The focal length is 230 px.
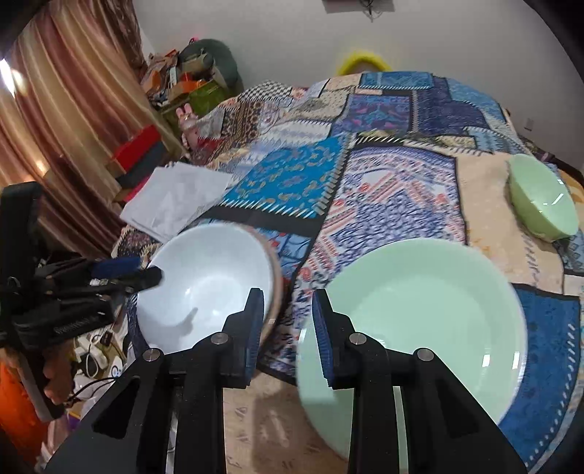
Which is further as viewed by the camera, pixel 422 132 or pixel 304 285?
pixel 422 132

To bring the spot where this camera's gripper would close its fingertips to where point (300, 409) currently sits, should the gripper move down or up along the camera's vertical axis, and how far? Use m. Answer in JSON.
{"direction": "down", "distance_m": 0.095}

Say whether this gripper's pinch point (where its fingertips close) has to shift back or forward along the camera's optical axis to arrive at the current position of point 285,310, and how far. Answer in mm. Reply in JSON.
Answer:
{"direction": "forward", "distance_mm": 83}

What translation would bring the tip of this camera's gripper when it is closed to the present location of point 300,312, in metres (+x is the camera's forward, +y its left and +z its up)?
(0.076, -0.013, -0.030)

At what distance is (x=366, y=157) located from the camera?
11.75 inches

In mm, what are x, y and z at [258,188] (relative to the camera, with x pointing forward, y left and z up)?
(334, 40, 82)

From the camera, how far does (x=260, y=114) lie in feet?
2.682

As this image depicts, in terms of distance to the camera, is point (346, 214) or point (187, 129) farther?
point (187, 129)

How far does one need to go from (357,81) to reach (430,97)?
10.30 inches

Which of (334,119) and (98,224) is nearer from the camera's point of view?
(334,119)

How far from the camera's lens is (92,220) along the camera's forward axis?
1.153 m

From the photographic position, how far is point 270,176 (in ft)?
1.129

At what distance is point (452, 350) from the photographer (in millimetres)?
126

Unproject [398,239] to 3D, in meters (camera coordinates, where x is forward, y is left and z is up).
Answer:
(0.203, -0.111, 0.003)

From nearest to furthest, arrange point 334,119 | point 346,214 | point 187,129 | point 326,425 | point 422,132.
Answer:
1. point 326,425
2. point 346,214
3. point 422,132
4. point 334,119
5. point 187,129

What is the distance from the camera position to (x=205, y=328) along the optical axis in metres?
0.211

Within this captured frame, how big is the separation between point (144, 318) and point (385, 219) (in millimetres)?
269

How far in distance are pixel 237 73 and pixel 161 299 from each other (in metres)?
1.699

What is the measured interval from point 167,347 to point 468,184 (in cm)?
39.9

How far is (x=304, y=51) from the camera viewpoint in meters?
1.067

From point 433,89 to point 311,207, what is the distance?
594 millimetres

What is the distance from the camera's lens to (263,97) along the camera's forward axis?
80.5cm

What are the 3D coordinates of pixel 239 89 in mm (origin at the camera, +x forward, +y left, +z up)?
(1413, 354, 1168)

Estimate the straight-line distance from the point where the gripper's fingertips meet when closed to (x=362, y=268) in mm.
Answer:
82

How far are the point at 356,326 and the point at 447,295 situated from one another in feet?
0.277

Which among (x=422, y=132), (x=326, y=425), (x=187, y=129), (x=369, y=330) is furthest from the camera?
(x=187, y=129)

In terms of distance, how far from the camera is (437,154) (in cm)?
25.3
